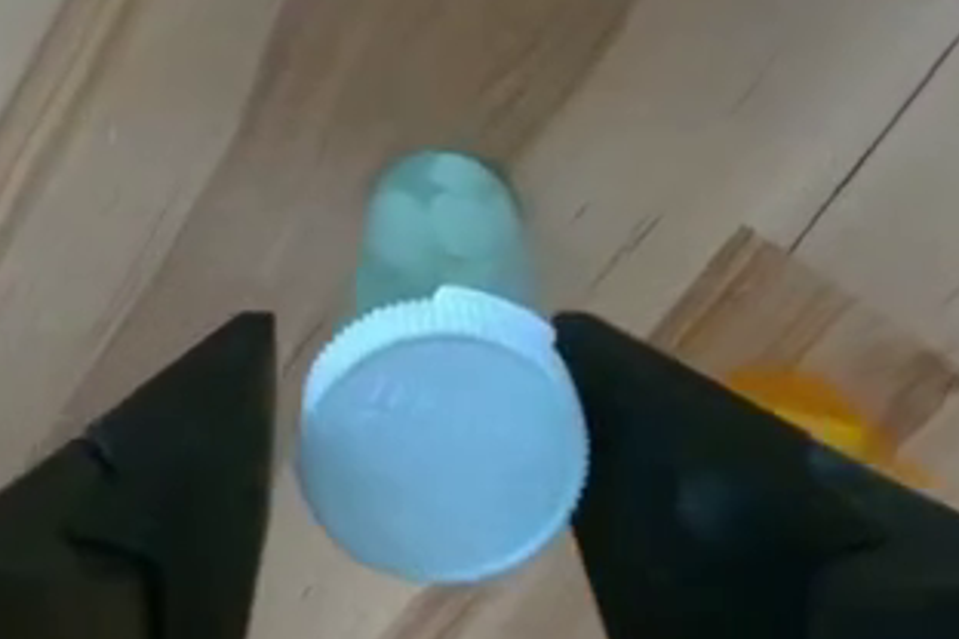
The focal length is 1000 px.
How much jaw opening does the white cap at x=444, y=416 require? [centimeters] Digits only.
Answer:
2.5
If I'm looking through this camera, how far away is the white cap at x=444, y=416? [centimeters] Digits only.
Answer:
8.3
